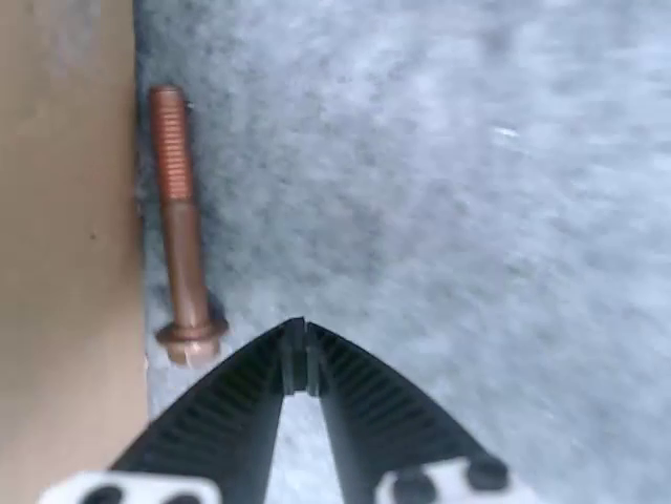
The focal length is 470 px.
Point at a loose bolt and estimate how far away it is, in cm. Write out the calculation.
Position in the image: (178, 226)
Opposite edges: (184, 97), (193, 361)
Size in the image = √((193 − 184)² + (361 − 97)²) = 264 px
Real size ≈ 7.2 cm
Distance = focal length × real size ÷ size in the image = 470 × 7.2 ÷ 264 = 12.8 cm
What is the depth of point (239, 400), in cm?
9.9
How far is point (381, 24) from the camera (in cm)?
11.4
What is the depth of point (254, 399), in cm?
10.1
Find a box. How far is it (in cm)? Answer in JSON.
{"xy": [64, 261], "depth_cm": 10.3}
